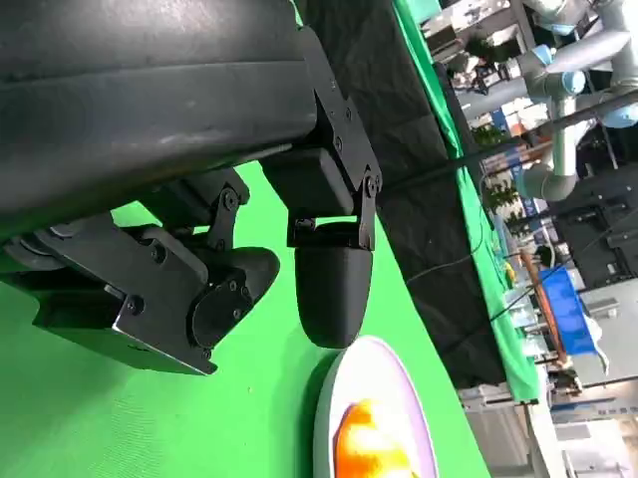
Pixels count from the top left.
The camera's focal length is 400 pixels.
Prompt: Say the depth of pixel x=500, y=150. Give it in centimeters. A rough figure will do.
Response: Roughly 85 cm

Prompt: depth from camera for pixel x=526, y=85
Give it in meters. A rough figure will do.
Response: Roughly 1.43 m

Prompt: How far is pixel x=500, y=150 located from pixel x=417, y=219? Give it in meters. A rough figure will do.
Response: Roughly 0.25 m

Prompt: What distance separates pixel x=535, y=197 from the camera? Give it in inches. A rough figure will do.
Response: Roughly 62 in

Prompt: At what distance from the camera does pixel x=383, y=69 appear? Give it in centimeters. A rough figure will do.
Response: Roughly 90 cm

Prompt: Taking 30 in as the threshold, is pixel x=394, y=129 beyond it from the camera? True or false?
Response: True

